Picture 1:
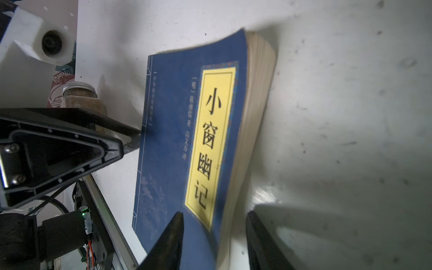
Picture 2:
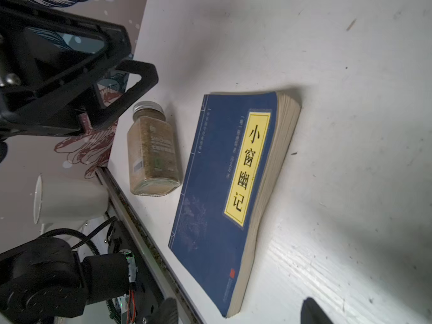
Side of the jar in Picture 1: left.
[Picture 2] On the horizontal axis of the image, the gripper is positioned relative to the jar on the right.
